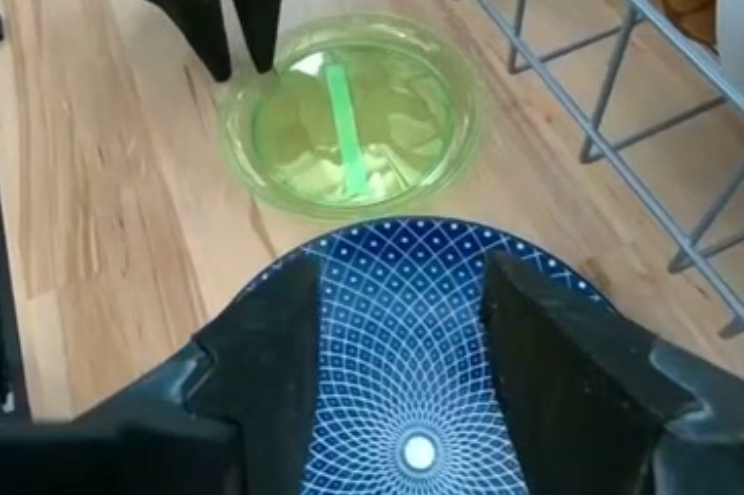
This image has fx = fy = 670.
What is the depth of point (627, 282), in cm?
33.3
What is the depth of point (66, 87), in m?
0.440
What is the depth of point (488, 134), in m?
0.387
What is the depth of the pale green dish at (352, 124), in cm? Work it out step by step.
True span ≈ 15.6 cm
Opposite edges: (222, 116), (477, 116)
Span in the image = 477 - 222 = 255 px
Depth = focal length × true span / span in the image = 670 × 15.6 / 255 = 41.0 cm
